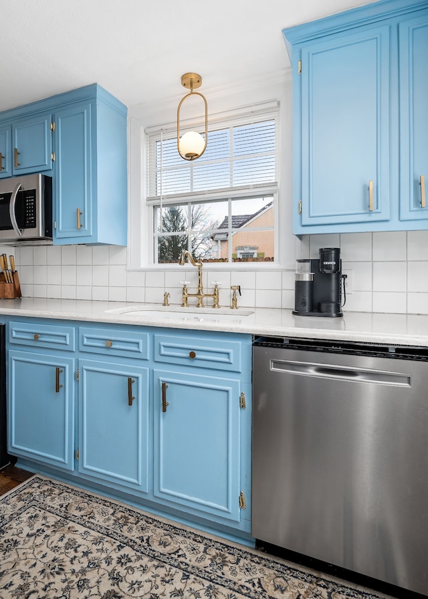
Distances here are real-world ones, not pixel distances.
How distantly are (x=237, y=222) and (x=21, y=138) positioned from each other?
176cm

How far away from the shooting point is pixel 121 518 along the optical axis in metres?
1.71

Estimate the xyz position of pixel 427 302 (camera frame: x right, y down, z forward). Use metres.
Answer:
(1.13, 0.02, 1.82)

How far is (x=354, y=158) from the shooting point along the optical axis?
1.66m

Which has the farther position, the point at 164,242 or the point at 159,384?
the point at 164,242

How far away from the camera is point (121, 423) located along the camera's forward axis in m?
1.77

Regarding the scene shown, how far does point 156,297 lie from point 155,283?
0.11m

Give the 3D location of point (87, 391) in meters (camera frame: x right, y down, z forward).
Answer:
(-0.69, 0.50, 1.87)

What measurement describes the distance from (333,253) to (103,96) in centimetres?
189

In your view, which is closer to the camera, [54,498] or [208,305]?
[54,498]

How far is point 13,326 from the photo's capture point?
209 cm

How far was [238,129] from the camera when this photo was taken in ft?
7.69

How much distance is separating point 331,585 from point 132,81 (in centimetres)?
287

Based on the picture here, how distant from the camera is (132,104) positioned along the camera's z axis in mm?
2531

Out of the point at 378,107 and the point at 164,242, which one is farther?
the point at 164,242

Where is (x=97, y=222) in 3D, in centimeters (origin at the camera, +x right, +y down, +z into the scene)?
(-80, -53, 236)

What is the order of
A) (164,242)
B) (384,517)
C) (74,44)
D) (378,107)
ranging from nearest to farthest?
(384,517) < (378,107) < (74,44) < (164,242)

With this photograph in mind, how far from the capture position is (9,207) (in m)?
2.50

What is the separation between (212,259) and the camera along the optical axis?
2416 millimetres

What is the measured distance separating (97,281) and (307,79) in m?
1.97

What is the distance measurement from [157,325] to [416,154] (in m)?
1.43

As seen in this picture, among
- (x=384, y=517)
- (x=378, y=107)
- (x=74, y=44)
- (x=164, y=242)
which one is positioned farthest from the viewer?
(x=164, y=242)

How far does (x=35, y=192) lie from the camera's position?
8.03 ft
